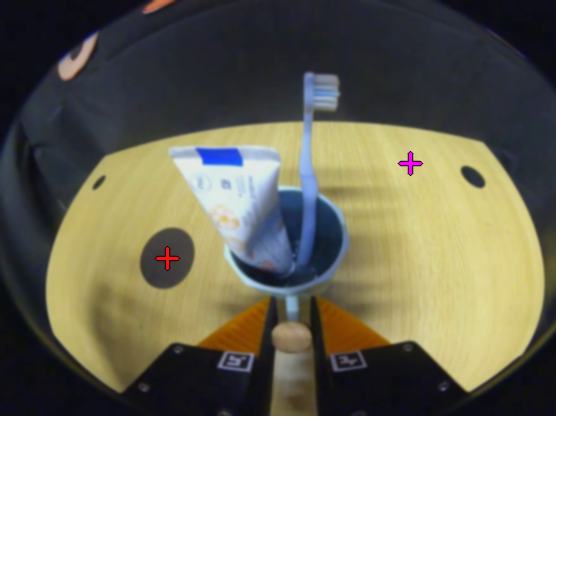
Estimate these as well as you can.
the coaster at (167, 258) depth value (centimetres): 23.7
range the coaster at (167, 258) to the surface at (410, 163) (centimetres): 38.6
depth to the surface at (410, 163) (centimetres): 25.9
